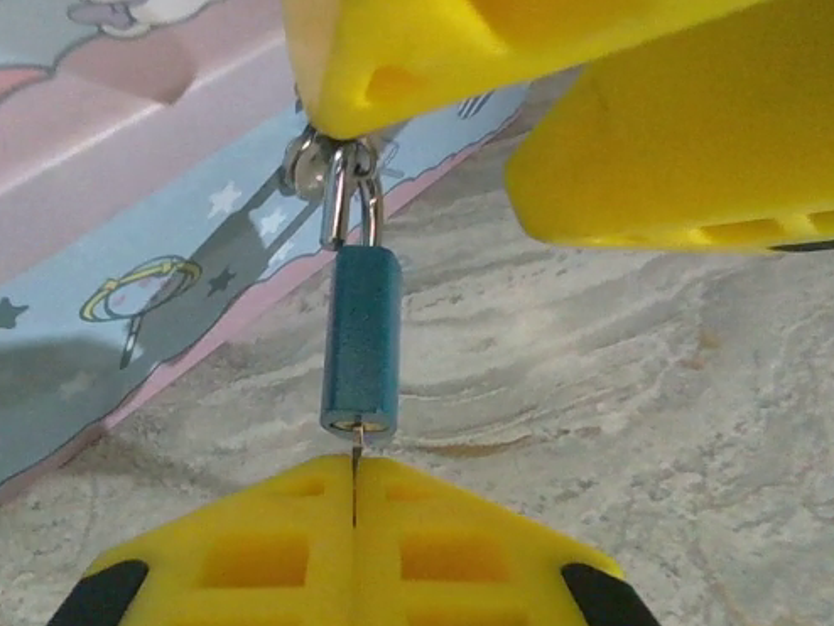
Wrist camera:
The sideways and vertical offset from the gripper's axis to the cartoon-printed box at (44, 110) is 37 millimetres left and 52 millimetres up.
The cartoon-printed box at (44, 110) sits 65 millimetres from the gripper's fingertips.
